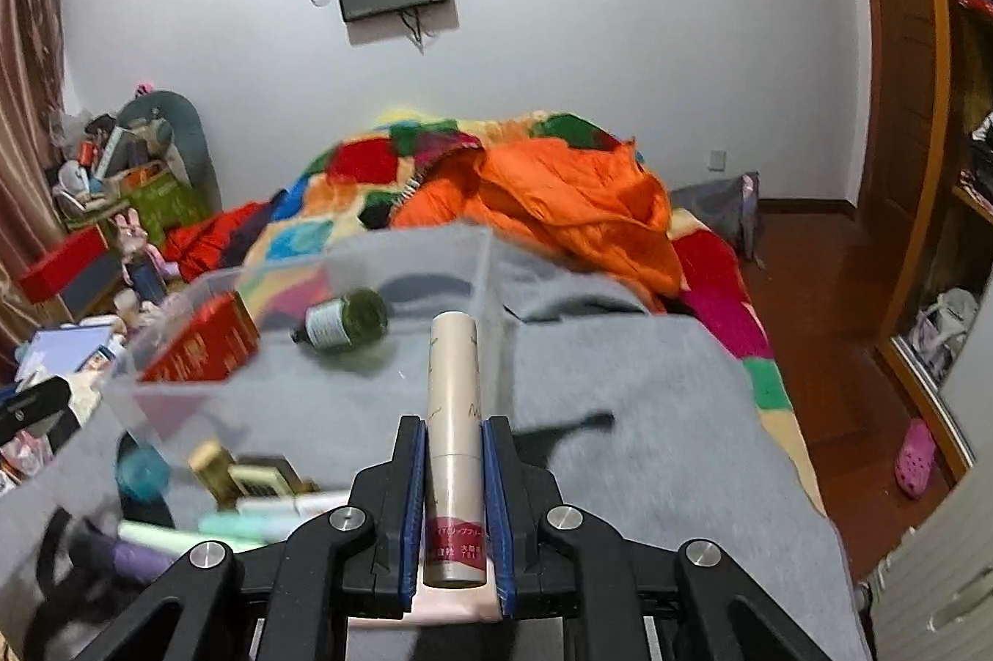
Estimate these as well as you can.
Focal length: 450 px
The width of the beige tube is 0.013 metres.
Looking through the camera, the beige tube is about 0.099 metres away.
